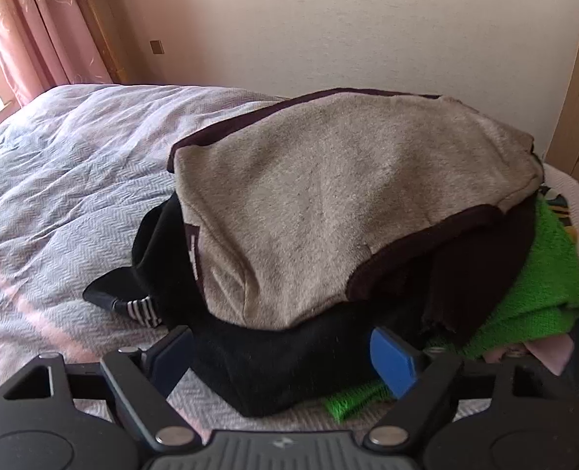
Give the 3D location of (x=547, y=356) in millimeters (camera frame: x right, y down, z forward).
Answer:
(226, 105, 247)

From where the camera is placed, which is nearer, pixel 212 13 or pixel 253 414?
pixel 253 414

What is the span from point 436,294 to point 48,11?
5.739 feet

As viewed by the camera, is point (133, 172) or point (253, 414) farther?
point (133, 172)

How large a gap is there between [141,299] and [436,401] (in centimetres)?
35.8

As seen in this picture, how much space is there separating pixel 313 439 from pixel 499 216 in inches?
10.45

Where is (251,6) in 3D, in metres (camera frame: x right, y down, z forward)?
(-0.149, -0.920, 1.249)

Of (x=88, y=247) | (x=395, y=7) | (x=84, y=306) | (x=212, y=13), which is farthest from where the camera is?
(x=212, y=13)

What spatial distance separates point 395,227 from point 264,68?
1.433 m

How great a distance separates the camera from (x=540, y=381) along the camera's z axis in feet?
0.235

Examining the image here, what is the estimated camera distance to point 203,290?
0.329 metres

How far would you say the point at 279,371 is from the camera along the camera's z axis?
290 mm

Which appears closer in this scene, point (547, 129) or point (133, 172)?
point (133, 172)

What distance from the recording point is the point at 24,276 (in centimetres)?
46.0

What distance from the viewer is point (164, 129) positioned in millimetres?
589

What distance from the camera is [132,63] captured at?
1.706 meters

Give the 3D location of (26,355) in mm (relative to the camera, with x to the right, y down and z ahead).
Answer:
(-346, 157, 368)

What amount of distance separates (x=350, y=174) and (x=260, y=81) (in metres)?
1.422

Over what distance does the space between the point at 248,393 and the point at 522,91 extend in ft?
4.236

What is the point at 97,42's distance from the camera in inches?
55.40

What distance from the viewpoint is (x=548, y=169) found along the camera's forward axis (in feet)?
1.402

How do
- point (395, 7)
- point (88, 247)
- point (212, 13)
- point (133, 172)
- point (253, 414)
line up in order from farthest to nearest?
point (212, 13)
point (395, 7)
point (133, 172)
point (88, 247)
point (253, 414)

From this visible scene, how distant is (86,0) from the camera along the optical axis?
1.220 m
